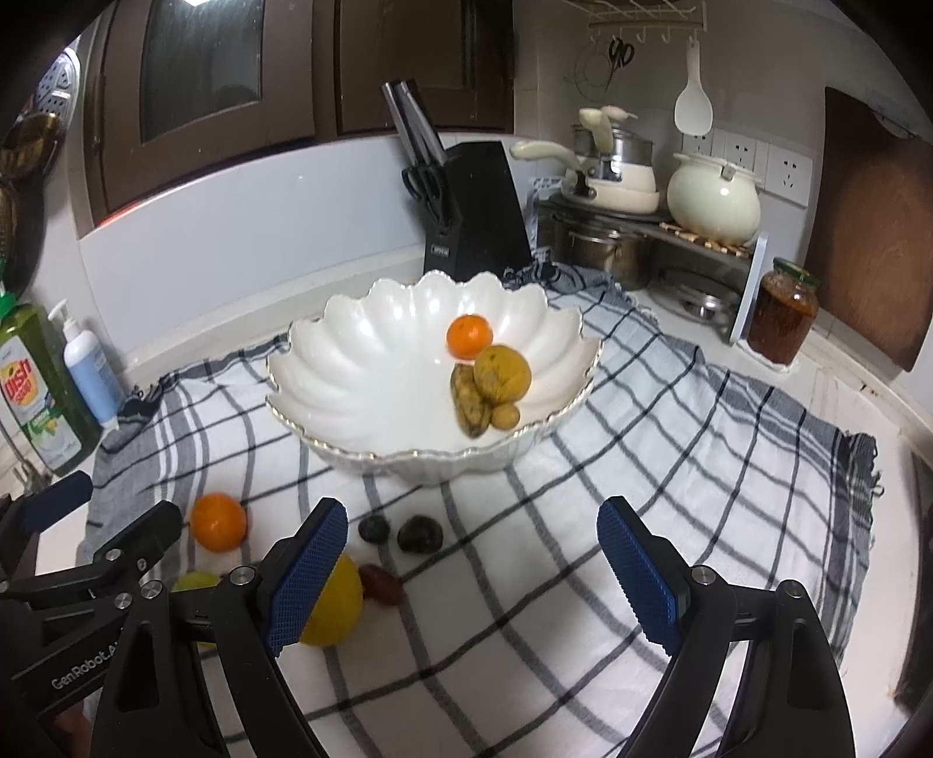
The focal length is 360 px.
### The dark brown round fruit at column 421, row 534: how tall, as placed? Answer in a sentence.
In this pose, the height of the dark brown round fruit at column 421, row 534 is 1.9 centimeters.

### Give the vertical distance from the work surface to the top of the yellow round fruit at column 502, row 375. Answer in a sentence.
The top of the yellow round fruit at column 502, row 375 is 6.0 centimeters above the work surface.

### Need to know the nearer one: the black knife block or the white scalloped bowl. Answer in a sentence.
Looking at the black knife block and the white scalloped bowl, what sits nearer the lens is the white scalloped bowl.

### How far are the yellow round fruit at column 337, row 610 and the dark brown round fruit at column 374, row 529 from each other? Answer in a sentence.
distance from the yellow round fruit at column 337, row 610 to the dark brown round fruit at column 374, row 529 is roughly 7.4 centimeters

